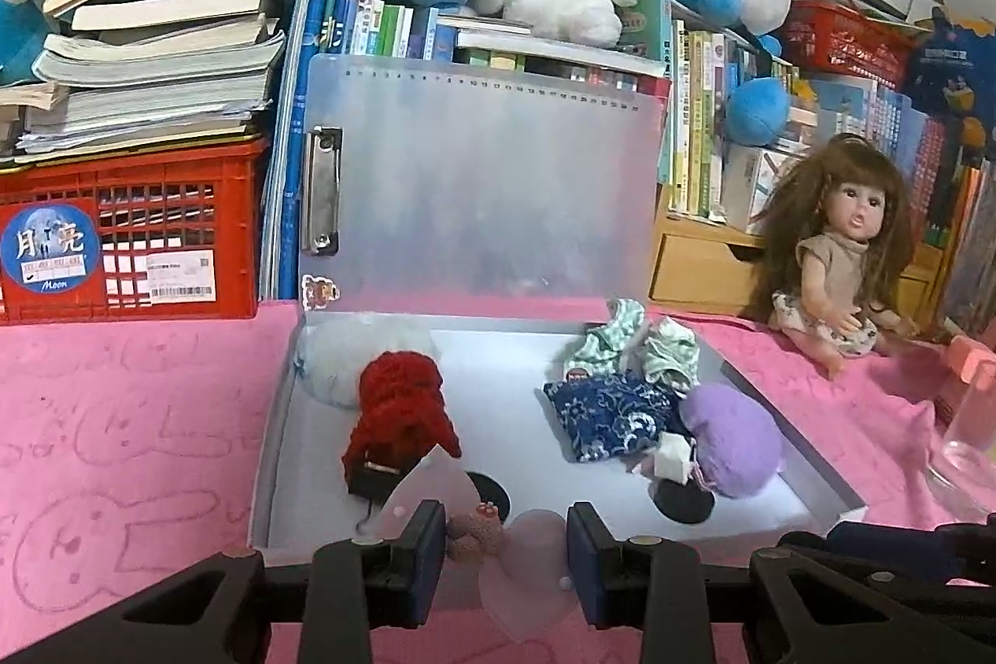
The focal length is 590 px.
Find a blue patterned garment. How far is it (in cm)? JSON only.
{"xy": [610, 416], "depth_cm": 34.0}
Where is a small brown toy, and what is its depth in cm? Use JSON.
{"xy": [474, 534], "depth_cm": 15.0}
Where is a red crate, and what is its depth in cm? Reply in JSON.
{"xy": [79, 239], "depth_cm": 37.8}
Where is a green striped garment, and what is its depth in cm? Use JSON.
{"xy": [673, 352], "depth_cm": 36.3}
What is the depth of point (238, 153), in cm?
38.2
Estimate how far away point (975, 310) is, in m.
0.690
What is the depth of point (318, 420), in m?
0.325
